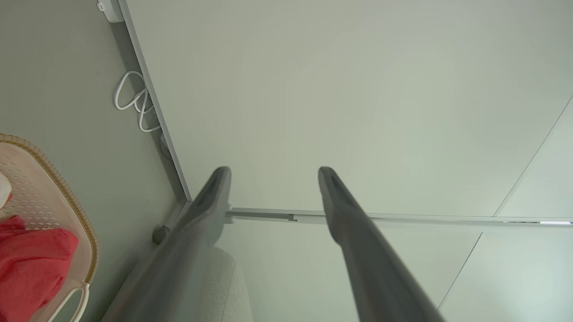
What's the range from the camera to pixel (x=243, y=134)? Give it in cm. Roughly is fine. 76
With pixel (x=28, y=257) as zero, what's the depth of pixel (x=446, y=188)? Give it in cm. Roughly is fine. 52
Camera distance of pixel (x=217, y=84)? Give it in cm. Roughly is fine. 67
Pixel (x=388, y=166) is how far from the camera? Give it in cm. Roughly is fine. 79
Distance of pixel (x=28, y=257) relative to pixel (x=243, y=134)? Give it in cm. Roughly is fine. 55
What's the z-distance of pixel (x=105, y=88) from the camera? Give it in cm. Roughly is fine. 61
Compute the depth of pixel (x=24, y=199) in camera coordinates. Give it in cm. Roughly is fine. 36
